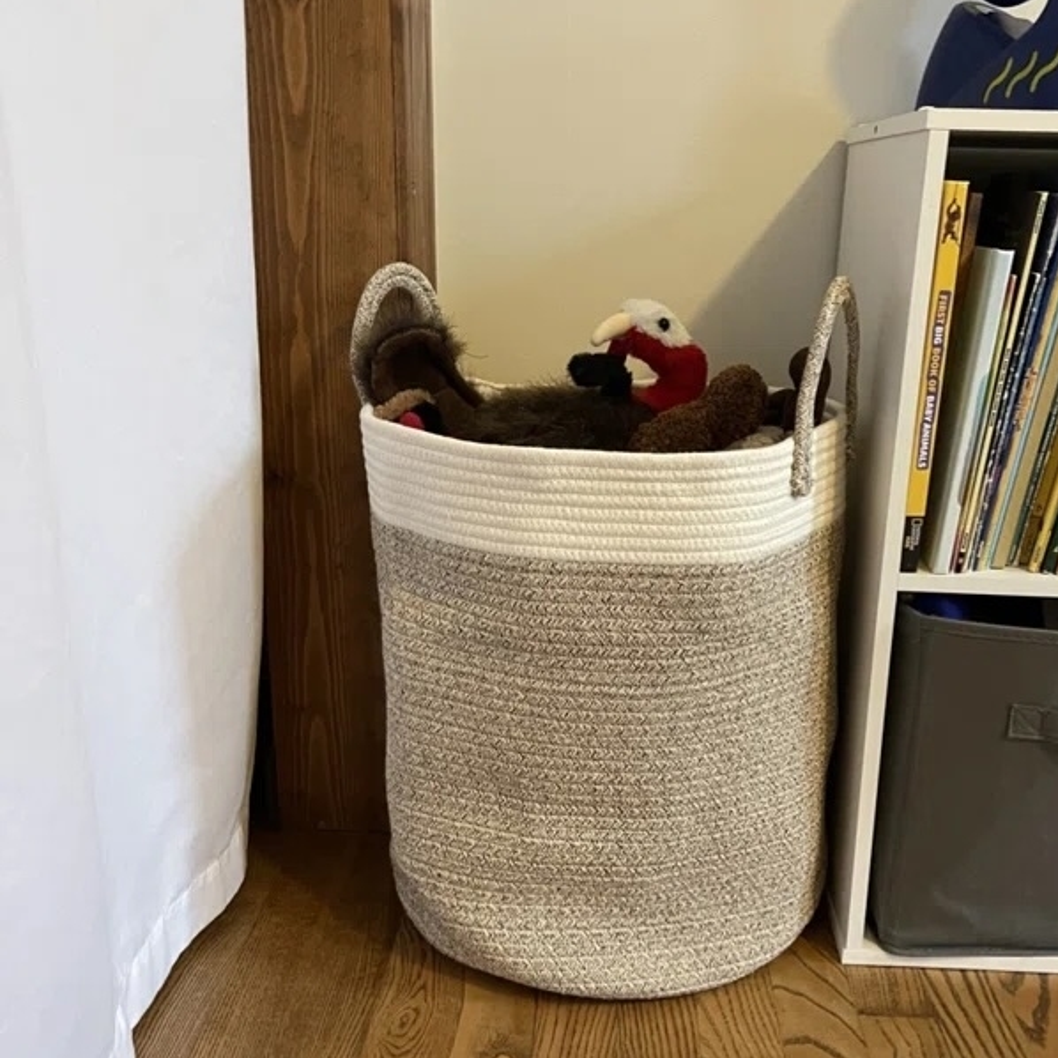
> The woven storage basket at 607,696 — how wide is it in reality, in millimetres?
387 mm
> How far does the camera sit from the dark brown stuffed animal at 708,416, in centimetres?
131.8 cm
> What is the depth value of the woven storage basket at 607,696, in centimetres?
130.7 cm
